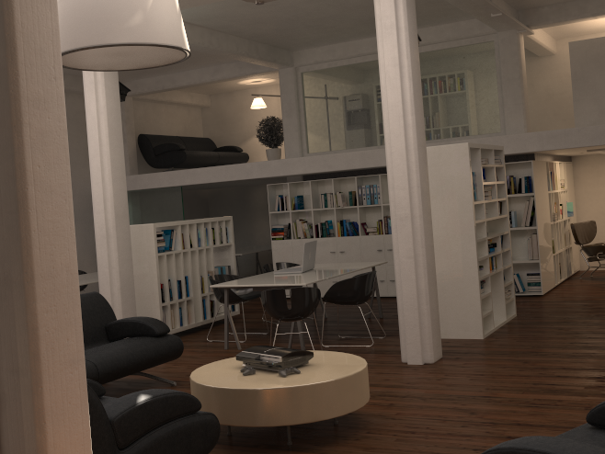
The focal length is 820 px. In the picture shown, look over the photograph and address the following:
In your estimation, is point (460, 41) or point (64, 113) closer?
point (64, 113)

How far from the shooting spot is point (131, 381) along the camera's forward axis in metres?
10.1

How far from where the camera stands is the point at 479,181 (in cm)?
1185

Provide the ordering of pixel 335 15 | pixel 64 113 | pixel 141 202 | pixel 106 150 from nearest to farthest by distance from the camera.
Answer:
pixel 64 113, pixel 106 150, pixel 335 15, pixel 141 202

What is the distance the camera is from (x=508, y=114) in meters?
15.6

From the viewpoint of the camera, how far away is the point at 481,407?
785 centimetres

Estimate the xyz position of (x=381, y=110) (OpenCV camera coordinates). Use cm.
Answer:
(163, -242, 1697)

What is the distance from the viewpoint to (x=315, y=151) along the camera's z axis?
17.7 m

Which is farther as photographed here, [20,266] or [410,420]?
[410,420]

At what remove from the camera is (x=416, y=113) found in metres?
9.92

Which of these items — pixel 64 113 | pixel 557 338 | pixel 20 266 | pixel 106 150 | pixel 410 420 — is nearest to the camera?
pixel 20 266

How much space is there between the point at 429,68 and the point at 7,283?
1328 cm

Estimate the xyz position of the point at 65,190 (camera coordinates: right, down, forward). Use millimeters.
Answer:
(-1327, -203, 4507)

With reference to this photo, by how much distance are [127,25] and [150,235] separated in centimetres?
575

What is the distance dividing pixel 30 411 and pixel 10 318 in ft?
1.65

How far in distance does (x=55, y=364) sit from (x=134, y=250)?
8682 mm

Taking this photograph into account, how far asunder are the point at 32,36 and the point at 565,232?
50.5 ft

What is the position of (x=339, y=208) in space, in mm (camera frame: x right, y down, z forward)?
(760, -390, 16822)

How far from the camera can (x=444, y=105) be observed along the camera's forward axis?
16.4 metres

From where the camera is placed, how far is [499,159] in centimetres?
1281

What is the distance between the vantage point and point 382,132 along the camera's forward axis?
17.0 m

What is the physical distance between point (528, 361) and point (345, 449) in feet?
12.2

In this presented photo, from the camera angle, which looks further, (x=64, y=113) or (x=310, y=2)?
(x=310, y=2)
